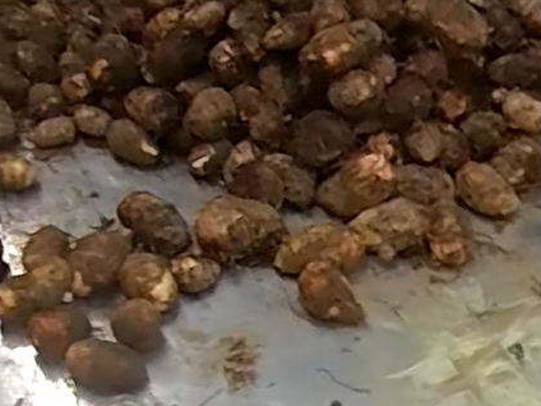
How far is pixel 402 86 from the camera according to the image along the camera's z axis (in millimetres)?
771

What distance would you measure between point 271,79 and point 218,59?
2.22 inches

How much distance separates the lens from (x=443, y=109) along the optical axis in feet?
2.67

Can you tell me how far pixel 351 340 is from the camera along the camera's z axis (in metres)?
0.67

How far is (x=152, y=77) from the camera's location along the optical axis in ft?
2.69

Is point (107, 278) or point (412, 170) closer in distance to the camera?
point (107, 278)

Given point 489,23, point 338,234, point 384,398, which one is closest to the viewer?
point 384,398

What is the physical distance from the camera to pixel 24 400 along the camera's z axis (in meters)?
0.63

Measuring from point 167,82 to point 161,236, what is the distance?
187 mm

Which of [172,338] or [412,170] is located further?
[412,170]

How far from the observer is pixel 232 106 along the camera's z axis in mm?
767

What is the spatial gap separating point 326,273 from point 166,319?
14.3cm

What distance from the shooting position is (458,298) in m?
0.70

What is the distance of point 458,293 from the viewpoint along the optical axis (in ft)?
2.33

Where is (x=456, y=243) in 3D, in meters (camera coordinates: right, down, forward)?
(0.157, 0.035, 0.710)

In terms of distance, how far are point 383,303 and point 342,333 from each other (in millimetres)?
50

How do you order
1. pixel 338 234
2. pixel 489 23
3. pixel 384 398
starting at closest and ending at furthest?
pixel 384 398, pixel 338 234, pixel 489 23

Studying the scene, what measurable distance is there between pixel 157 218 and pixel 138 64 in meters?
0.18

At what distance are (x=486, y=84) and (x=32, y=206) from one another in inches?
18.34

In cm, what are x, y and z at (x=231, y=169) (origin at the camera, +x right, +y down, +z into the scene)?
(-3.8, -3.2, 75.5)

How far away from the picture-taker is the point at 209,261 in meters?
0.70

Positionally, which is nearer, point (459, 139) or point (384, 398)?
point (384, 398)

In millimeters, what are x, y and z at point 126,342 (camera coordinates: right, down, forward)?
(-119, 116, 642)
